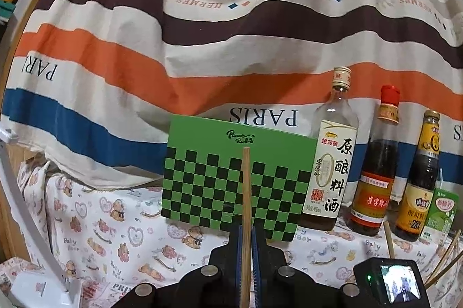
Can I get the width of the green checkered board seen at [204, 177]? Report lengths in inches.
Around 6.8 in, I'd say.
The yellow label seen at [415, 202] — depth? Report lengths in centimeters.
About 28.1 cm from the camera.
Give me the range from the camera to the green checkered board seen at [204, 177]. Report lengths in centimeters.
About 24.5 cm from the camera.
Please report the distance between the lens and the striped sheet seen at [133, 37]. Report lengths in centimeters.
Its depth is about 23.6 cm.
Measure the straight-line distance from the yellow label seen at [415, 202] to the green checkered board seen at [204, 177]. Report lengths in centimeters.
Around 35.8 cm, point to point.
